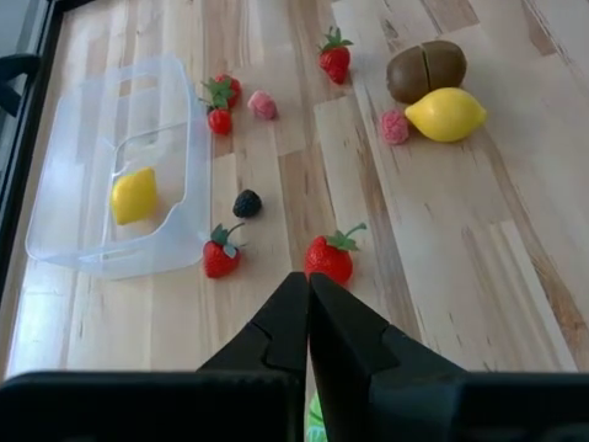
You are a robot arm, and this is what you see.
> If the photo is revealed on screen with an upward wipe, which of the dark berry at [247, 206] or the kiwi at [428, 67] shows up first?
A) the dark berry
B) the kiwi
A) the dark berry
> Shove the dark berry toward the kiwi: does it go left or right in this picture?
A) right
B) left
A) right
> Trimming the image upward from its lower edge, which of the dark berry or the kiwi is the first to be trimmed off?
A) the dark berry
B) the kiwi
A) the dark berry
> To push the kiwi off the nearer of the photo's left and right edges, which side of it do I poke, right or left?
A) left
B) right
A) left
